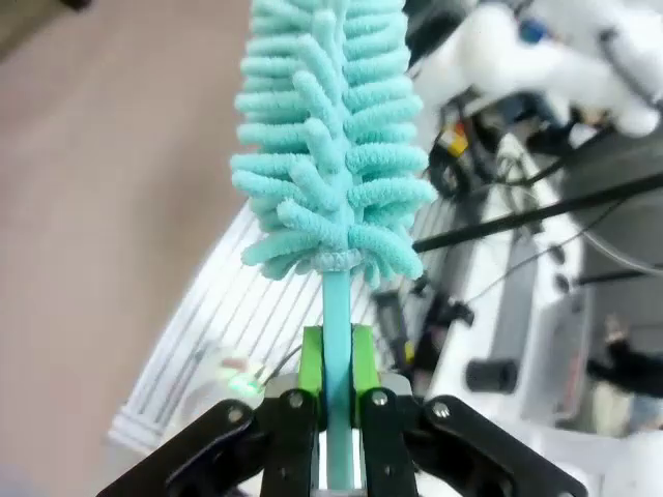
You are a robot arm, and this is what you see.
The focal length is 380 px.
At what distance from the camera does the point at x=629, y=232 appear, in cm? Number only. 204.3
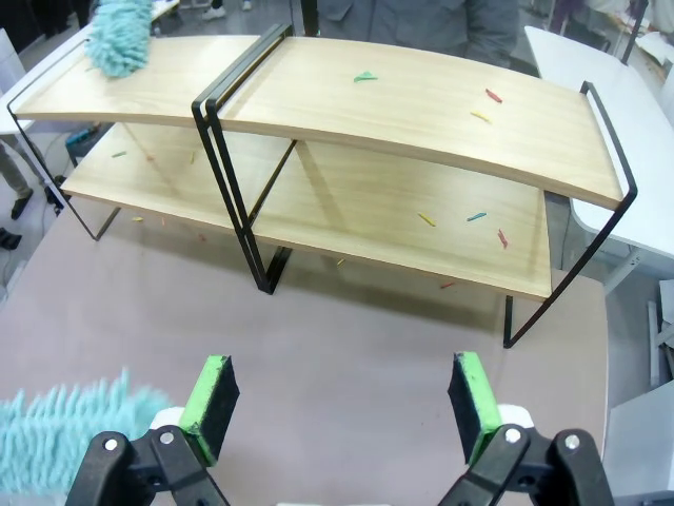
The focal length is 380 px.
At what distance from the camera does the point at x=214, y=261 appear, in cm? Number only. 65.5
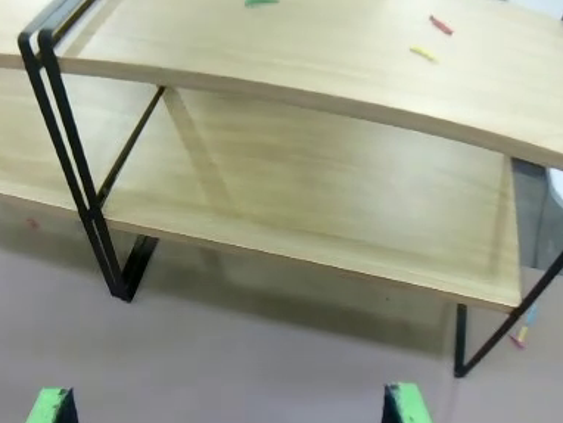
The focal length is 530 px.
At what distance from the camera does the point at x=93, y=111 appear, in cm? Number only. 56.3
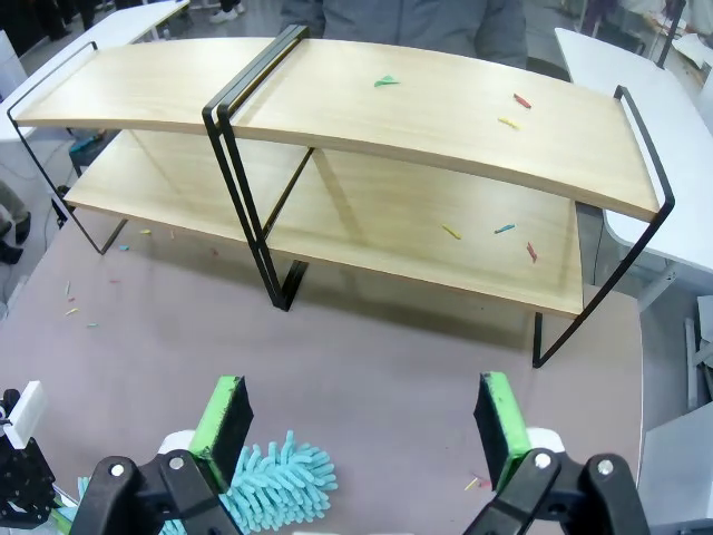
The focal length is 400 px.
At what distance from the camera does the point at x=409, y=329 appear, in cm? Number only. 59.6
